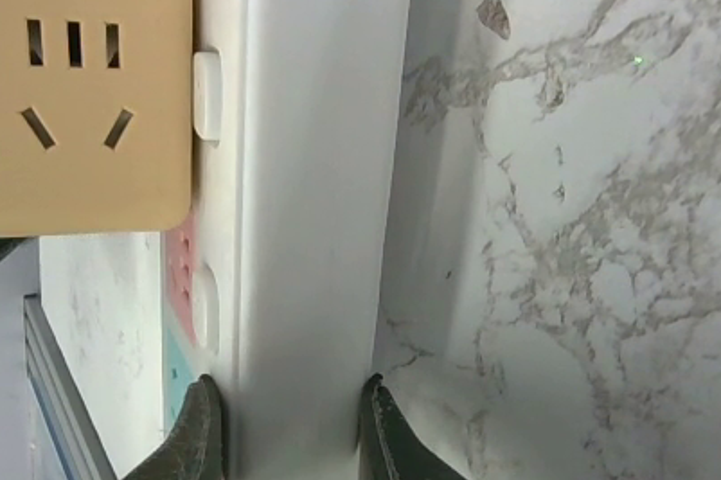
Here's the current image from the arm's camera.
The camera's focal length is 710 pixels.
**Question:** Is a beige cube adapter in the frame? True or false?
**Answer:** True.

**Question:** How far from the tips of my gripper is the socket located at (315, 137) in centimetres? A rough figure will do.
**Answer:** 6 centimeters.

